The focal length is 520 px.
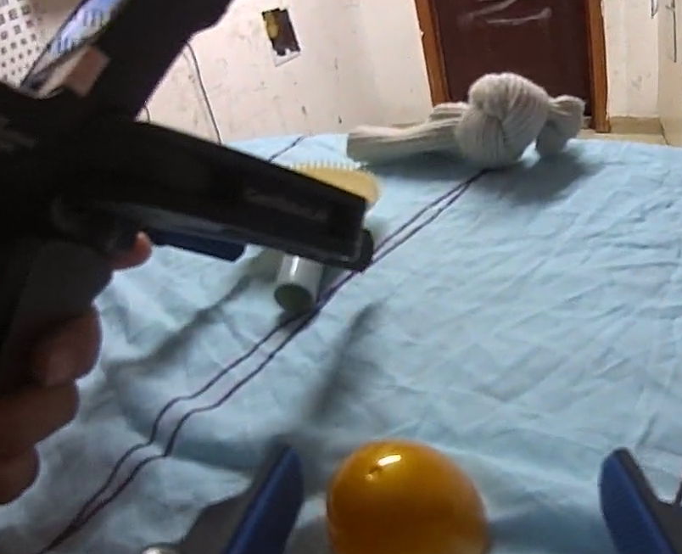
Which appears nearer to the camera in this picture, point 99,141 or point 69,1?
point 99,141

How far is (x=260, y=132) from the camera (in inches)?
69.72

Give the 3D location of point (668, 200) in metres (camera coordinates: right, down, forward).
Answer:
(0.170, -0.045, 0.236)

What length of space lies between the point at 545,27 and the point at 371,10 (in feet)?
2.86

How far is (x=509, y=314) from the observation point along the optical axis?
194 millimetres

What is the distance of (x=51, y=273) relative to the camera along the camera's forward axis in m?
0.13

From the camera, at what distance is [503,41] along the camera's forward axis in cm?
234.6

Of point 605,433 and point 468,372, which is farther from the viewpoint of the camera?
point 468,372

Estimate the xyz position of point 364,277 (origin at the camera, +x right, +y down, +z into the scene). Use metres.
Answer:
(0.011, 0.000, 0.244)

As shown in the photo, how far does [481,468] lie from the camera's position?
0.437ft

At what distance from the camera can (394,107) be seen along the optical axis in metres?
2.71

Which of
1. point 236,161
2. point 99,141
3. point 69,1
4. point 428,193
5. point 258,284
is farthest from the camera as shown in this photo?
point 69,1

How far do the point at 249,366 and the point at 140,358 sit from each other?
6.4cm

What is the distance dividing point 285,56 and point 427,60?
36.16 inches

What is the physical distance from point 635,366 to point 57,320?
183 mm

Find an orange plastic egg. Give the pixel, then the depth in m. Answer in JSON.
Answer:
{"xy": [405, 519], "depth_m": 0.102}

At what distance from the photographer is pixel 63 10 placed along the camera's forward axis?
0.99m

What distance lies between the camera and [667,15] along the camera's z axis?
5.365 feet
